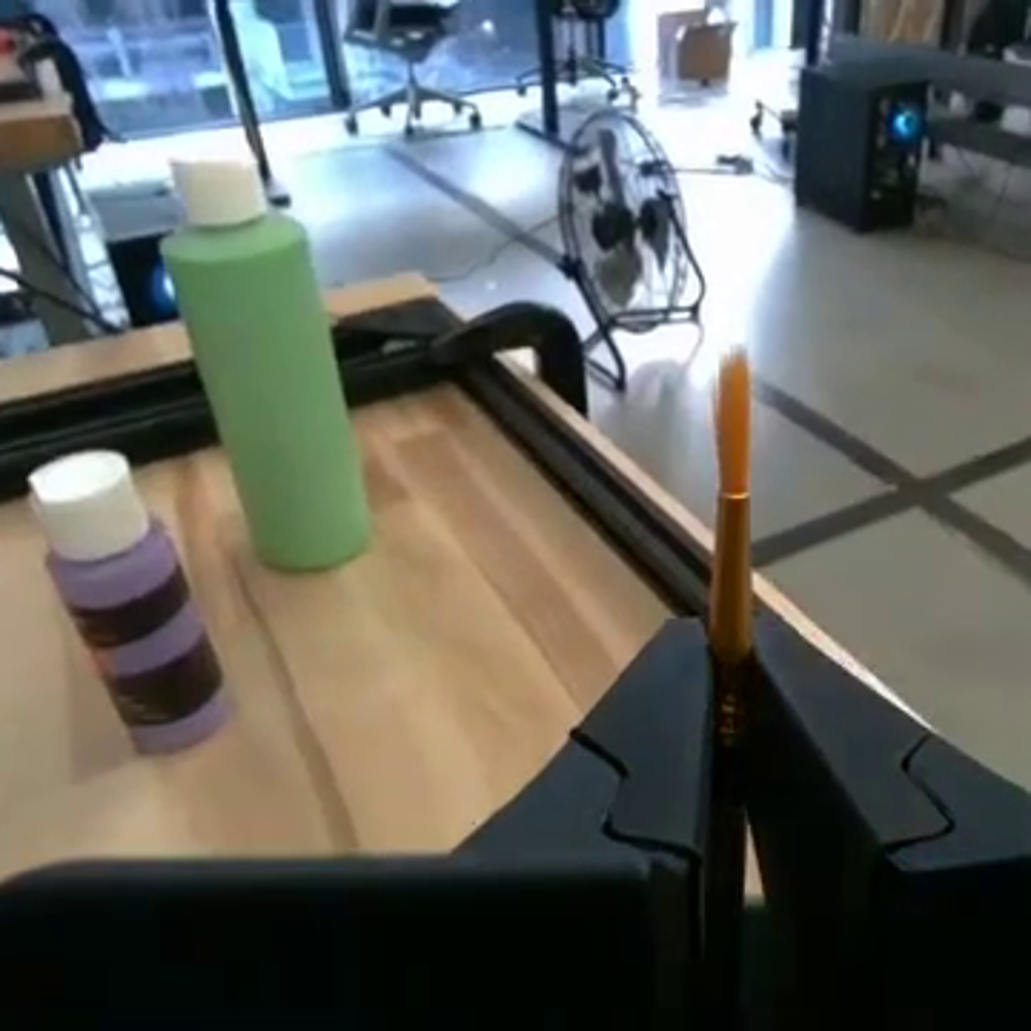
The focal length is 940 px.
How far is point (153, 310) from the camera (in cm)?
195.9
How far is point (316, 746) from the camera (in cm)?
30.8
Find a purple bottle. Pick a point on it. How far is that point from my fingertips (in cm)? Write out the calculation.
Where the fingertips would meet: pixel (743, 665), depth ~ 10.9 cm
Purple bottle: pixel (115, 562), depth ~ 27.0 cm
Forward = object depth - fingertip depth = 27.0 - 10.9 = 16.1 cm
Right of the fingertips ~ -16.7 cm
Down from the fingertips ~ -0.2 cm
Straight-line distance = sqrt(forward**2 + right**2 + down**2) = sqrt(16.1**2 + (-16.7)**2 + (-0.2)**2) = 23.2 cm
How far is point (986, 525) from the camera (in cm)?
184.3
